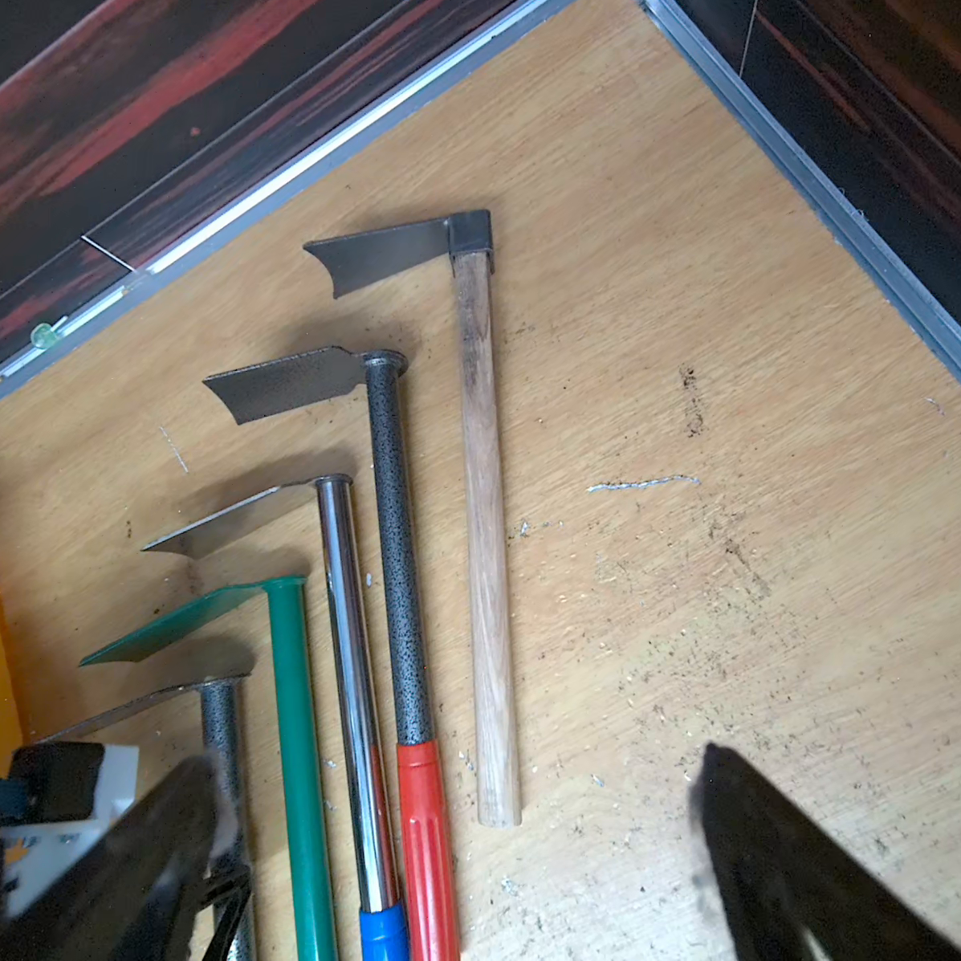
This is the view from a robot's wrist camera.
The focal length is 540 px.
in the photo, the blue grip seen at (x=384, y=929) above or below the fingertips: below
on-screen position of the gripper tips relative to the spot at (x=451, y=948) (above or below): above
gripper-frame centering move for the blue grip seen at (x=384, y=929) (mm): 36 left, 259 down
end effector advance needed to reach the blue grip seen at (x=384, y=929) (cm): 10.1
